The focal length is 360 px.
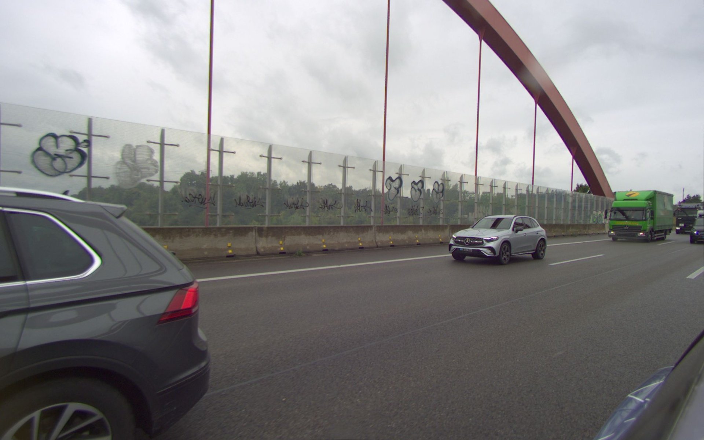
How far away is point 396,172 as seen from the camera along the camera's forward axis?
63.2 feet

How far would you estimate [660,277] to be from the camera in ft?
30.1

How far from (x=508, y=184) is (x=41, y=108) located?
26.9 meters

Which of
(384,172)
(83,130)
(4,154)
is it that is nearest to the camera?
(4,154)

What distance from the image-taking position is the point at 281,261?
38.6 ft

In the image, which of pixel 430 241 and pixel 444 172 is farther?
pixel 444 172

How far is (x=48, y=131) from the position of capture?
1009 cm

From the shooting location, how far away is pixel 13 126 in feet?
31.7

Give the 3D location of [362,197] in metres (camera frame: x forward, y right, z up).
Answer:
(18.01, 0.72, 0.85)

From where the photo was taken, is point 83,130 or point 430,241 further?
point 430,241

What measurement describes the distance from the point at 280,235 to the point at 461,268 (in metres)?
6.63

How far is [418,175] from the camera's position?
20.7 meters

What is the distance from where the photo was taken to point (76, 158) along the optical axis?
10.6 metres

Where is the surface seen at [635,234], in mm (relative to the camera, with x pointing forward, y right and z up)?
(25964, 20570, -1261)

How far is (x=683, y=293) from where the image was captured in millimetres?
7295

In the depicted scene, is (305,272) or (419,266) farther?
(419,266)

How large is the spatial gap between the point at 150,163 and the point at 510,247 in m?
12.1

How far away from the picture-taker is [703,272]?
10.3m

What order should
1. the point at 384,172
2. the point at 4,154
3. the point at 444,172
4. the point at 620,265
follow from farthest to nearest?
the point at 444,172 → the point at 384,172 → the point at 620,265 → the point at 4,154

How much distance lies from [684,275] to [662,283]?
2.07 m

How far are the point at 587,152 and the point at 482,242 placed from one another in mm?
36908

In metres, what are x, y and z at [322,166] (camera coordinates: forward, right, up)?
(16.30, -1.12, 2.12)

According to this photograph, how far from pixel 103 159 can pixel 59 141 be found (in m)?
1.10
